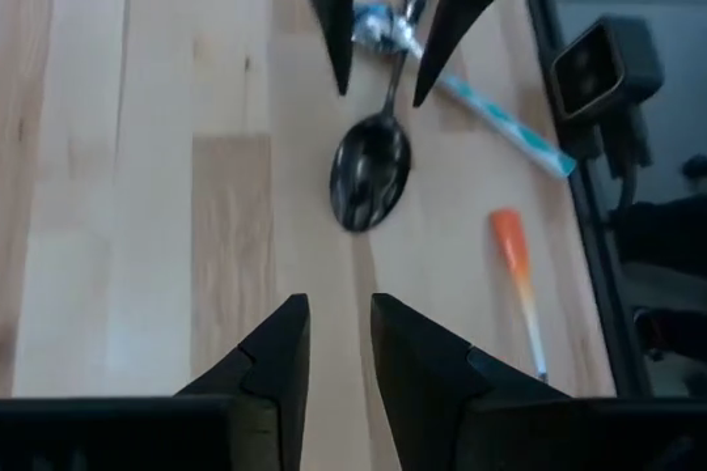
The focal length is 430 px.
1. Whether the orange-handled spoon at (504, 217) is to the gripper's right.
yes
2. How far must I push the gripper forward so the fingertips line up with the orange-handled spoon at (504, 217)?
~5.7 inches
